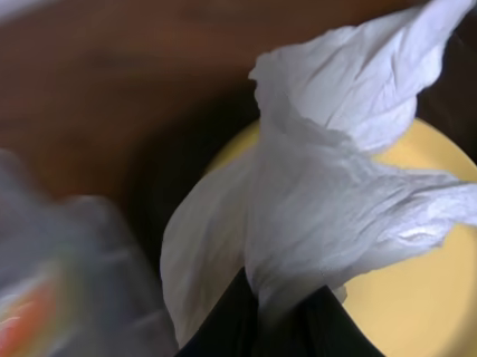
In the gripper's forward direction, the gap from the tips to the plate located at (430, 306) measures 8.0 cm.
The horizontal offset in the image from the tool tip to the plate located at (430, 306) is 9.3 cm to the right.
Going by the hand-eye camera, the hand must shift toward the plate located at (430, 306) down.
